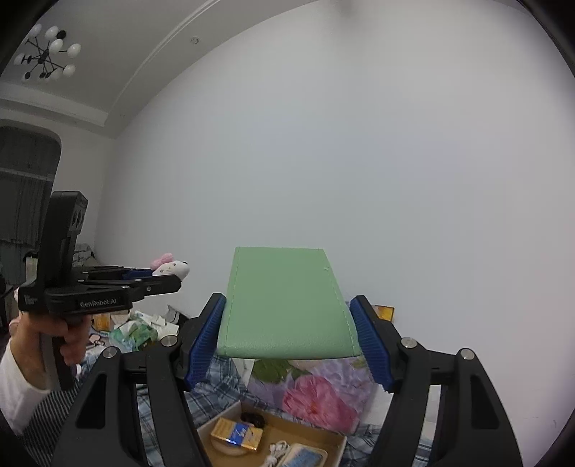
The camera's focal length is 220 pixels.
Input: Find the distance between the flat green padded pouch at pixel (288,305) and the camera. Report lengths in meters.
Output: Somewhere near 0.116 meters.
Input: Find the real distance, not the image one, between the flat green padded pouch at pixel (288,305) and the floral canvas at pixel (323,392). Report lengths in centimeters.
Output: Looks like 40.3 centimeters.
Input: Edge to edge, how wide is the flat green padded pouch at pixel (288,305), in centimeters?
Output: It's about 6.6 centimeters across.
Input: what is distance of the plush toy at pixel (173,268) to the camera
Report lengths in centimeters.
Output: Close to 21.2 centimeters.
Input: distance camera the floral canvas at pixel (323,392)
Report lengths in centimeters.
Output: Roughly 38.7 centimeters from the viewpoint.
